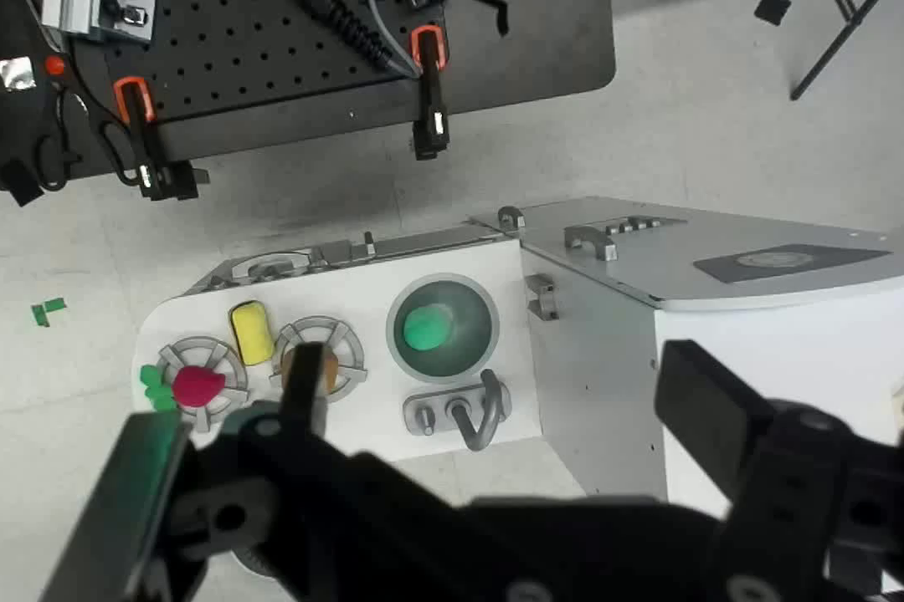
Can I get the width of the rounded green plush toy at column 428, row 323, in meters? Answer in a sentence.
The rounded green plush toy at column 428, row 323 has a width of 0.071 meters.
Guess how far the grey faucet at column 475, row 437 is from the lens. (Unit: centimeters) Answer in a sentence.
From where the picture was taken, the grey faucet at column 475, row 437 is about 79.6 centimeters away.
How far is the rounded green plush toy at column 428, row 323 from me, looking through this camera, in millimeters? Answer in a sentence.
From where the picture was taken, the rounded green plush toy at column 428, row 323 is about 883 millimeters away.
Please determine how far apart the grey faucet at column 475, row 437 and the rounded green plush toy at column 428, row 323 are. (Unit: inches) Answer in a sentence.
The distance separating the grey faucet at column 475, row 437 and the rounded green plush toy at column 428, row 323 is roughly 7.0 inches.
